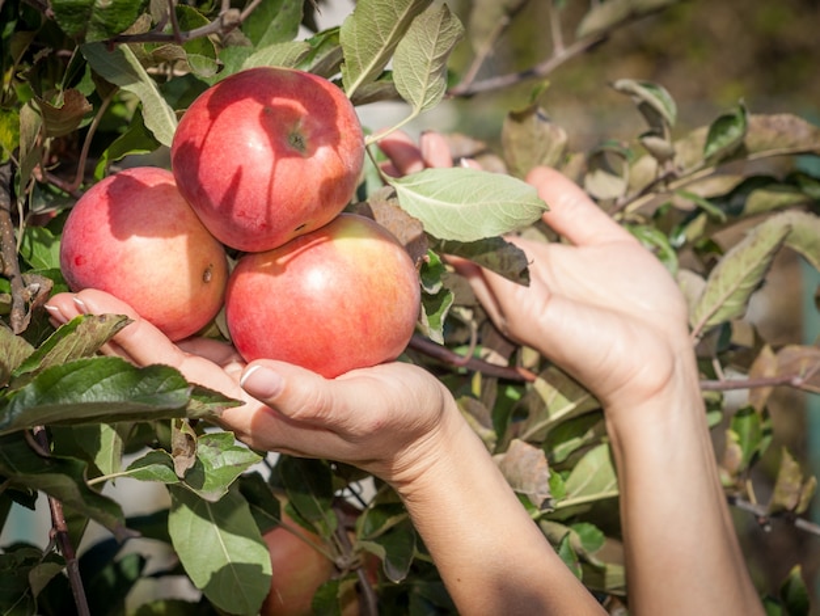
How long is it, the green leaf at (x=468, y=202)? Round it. 6 centimetres, roughly.
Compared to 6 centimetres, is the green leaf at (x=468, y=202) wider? No.
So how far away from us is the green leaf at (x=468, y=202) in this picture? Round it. Roughly 58 centimetres from the viewpoint.
